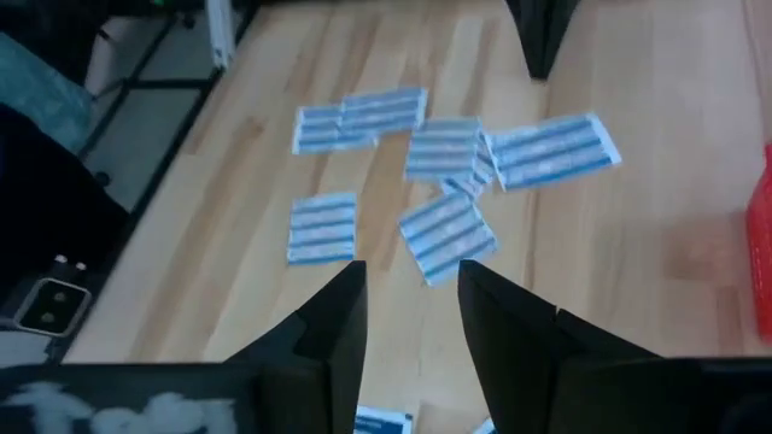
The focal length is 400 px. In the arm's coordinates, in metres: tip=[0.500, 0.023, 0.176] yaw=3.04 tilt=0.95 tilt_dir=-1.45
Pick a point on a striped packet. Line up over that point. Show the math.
Striped packet: at (322, 221)
Spot straight below the gripper: (481, 380)
Error right in the picture ≈ -0.117 m
Error up in the picture ≈ 0.134 m
Picture right, in the arm's axes = (cos(yaw), sin(yaw)) = (cos(3.04), sin(3.04)) = (-0.995, 0.101)
Picture up, in the arm's axes = (-sin(yaw), cos(yaw)) = (-0.101, -0.995)
Move = error right × picture right + error up × picture up = -0.117 × (-0.995, 0.101) + 0.134 × (-0.101, -0.995) = (0.103, -0.145) m
Target = tip + move = (0.500, 0.023) + (0.103, -0.145) = (0.603, -0.122) m
Distance to move = √(0.103² + (-0.145)²) = 0.178 m
Lined up before moving (within 0.02 m)? 0.178 ≥ 0.02, so no
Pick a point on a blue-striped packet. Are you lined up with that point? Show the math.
Blue-striped packet: at (548, 152)
Spot straight below the gripper: (481, 380)
Error right in the picture ≈ 0.075 m
Error up in the picture ≈ 0.165 m
Picture right, in the arm's axes = (cos(yaw), sin(yaw)) = (cos(3.04), sin(3.04)) = (-0.995, 0.101)
Picture up, in the arm's axes = (-sin(yaw), cos(yaw)) = (-0.101, -0.995)
Move = error right × picture right + error up × picture up = 0.075 × (-0.995, 0.101) + 0.165 × (-0.101, -0.995) = (-0.091, -0.157) m
Target = tip + move = (0.500, 0.023) + (-0.091, -0.157) = (0.409, -0.134) m
Distance to move = √((-0.091)² + (-0.157)²) = 0.181 m
Lined up (within 0.02 m)? 0.181 ≥ 0.02, so no
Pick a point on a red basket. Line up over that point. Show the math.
Red basket: at (760, 206)
Spot straight below the gripper: (481, 380)
Error right in the picture ≈ 0.174 m
Error up in the picture ≈ 0.082 m
Picture right, in the arm's axes = (cos(yaw), sin(yaw)) = (cos(3.04), sin(3.04)) = (-0.995, 0.101)
Picture up, in the arm's axes = (-sin(yaw), cos(yaw)) = (-0.101, -0.995)
Move = error right × picture right + error up × picture up = 0.174 × (-0.995, 0.101) + 0.082 × (-0.101, -0.995) = (-0.181, -0.064) m
Target = tip + move = (0.500, 0.023) + (-0.181, -0.064) = (0.319, -0.041) m
Distance to move = √((-0.181)² + (-0.064)²) = 0.192 m
Lined up before moving (within 0.02 m)? 0.192 ≥ 0.02, so no
